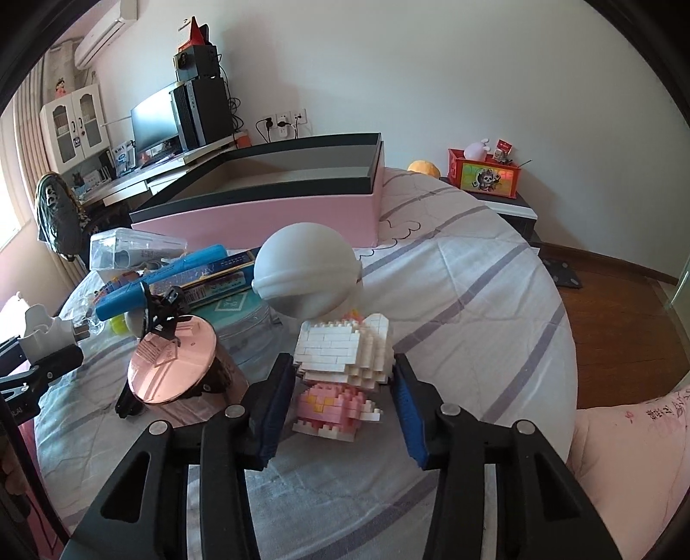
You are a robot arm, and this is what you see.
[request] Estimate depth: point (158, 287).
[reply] ~4.7 inches
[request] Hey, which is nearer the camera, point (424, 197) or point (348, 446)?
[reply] point (348, 446)
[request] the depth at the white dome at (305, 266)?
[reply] ~4.0 inches
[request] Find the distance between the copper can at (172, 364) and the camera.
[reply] ~3.3 inches
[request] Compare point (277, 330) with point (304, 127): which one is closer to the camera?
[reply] point (277, 330)
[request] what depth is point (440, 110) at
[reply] ~39.2 inches
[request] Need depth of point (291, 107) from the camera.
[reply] ~44.4 inches
